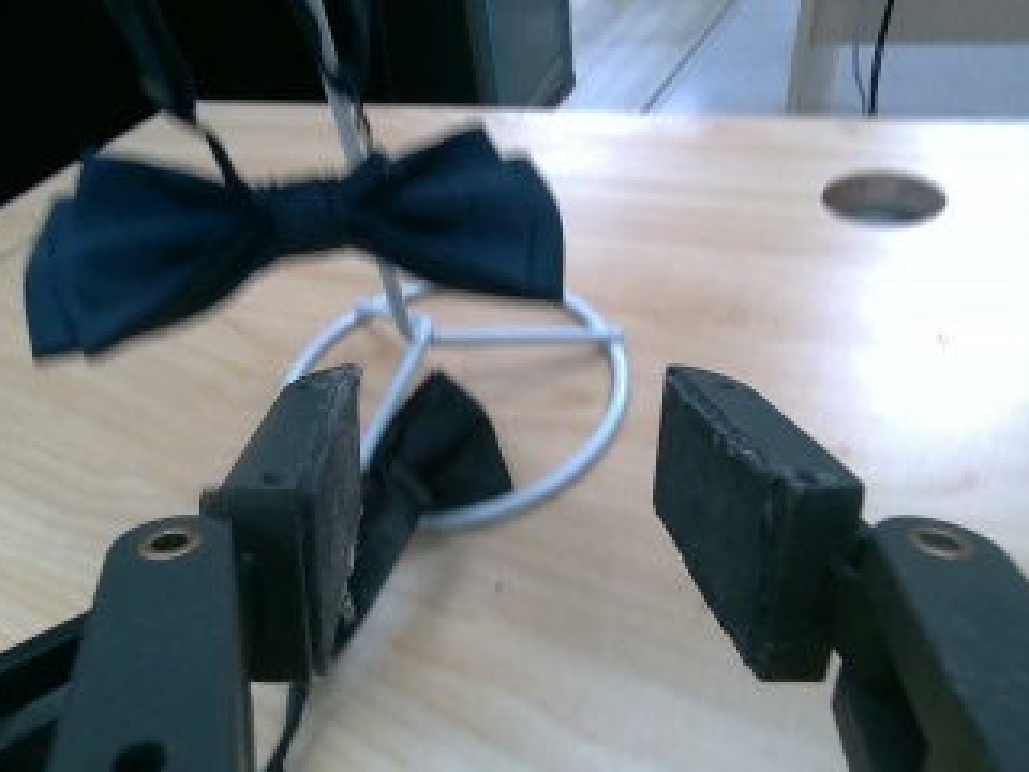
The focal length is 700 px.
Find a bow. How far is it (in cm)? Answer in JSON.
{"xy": [159, 236], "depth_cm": 14.1}
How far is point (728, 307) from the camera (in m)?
0.28
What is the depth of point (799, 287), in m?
0.28
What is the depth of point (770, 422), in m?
0.09
